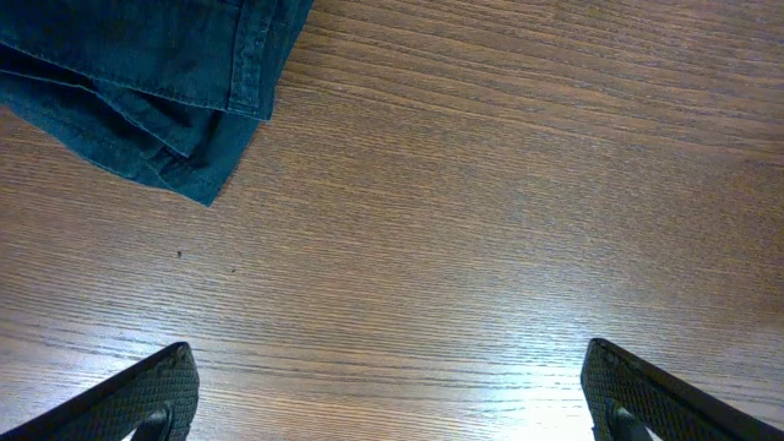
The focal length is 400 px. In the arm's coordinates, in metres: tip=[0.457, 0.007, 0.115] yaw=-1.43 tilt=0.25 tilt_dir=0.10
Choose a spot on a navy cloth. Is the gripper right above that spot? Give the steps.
Navy cloth: pixel (146, 85)
Where the gripper would land: (388, 237)
Offset right in the picture ≈ -0.100 m
Offset up in the picture ≈ 0.073 m
Picture right, in the arm's axes = (cos(yaw), sin(yaw)) = (cos(-1.43), sin(-1.43)) = (0.140, -0.990)
Picture up, in the arm's axes = (-sin(yaw), cos(yaw)) = (0.990, 0.140)
Move = offset right × picture right + offset up × picture up = -0.100 × (0.140, -0.990) + 0.073 × (0.990, 0.140) = (0.058, 0.109) m
New position = tip + move = (0.457, 0.007) + (0.058, 0.109) = (0.515, 0.116) m
Distance to move = √(0.058² + 0.109²) = 0.123 m
Lined up (within 0.02 m)? 0.123 ≥ 0.02, so no
